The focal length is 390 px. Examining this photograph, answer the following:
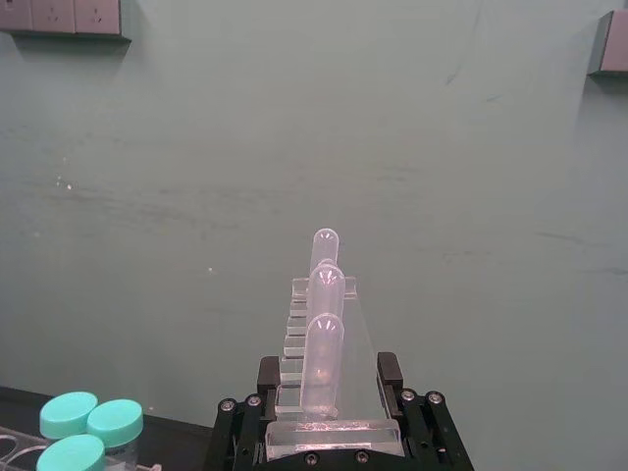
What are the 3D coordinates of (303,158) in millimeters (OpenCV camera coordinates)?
(-16, -143, 708)

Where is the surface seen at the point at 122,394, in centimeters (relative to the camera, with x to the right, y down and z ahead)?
(-44.0, 36.7, 88.7)

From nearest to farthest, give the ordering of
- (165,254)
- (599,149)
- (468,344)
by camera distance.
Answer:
(599,149)
(468,344)
(165,254)

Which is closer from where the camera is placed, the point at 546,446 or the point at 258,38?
the point at 258,38

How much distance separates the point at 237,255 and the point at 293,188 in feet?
0.582

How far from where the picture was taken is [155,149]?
75.5 centimetres

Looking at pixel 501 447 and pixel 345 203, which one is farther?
pixel 501 447

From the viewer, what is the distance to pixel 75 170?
2.598 ft

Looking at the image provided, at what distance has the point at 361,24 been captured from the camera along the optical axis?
650mm

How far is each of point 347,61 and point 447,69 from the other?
0.169 m

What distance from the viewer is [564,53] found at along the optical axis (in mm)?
613

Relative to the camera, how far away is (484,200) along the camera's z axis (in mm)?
668

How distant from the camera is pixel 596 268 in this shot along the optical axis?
0.657 m

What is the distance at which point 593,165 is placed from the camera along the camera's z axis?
0.634 meters

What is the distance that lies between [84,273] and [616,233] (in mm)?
1027

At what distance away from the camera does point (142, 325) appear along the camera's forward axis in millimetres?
839

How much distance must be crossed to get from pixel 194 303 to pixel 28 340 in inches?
17.16

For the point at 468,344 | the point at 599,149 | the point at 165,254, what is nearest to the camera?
the point at 599,149

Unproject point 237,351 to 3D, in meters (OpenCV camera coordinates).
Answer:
(-0.158, 0.244, 0.819)

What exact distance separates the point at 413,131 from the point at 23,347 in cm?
99.2

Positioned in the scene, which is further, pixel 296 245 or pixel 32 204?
pixel 32 204

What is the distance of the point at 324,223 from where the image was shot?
0.727 metres

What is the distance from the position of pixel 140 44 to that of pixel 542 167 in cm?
75.4
